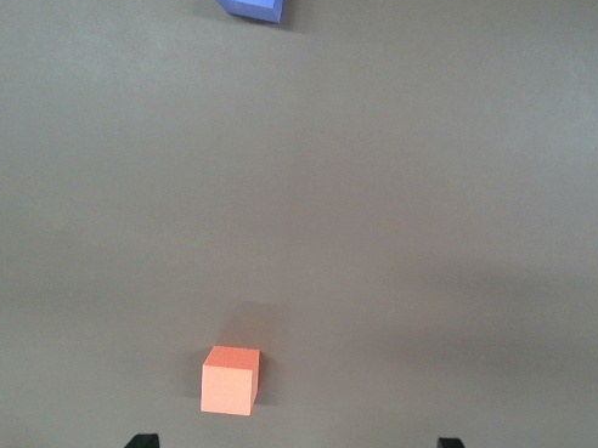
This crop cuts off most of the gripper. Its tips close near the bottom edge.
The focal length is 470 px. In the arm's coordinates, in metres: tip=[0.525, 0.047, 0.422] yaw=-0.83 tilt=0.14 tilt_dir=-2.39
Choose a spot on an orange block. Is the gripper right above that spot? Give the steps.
Orange block: pixel (231, 383)
Going straight down, the gripper lands at: (320, 236)
Gap right in the image ≈ -0.107 m
Gap up in the image ≈ -0.166 m
Image right, in the arm's axes = (cos(yaw), sin(yaw)) = (cos(-0.83), sin(-0.83)) = (0.675, -0.738)
Image up, in the arm's axes = (-sin(yaw), cos(yaw)) = (0.738, 0.675)
Move = gap right * image right + gap up * image up = -0.107 * (0.675, -0.738) + (-0.166) * (0.738, 0.675) = (-0.195, -0.033) m
Target = tip + move = (0.525, 0.047) + (-0.195, -0.033) = (0.330, 0.014) m
Length of the move = sqrt((-0.195)^2 + (-0.033)^2) = 0.198 m
Lined up (within 0.02 m)? 0.198 >= 0.02, so no
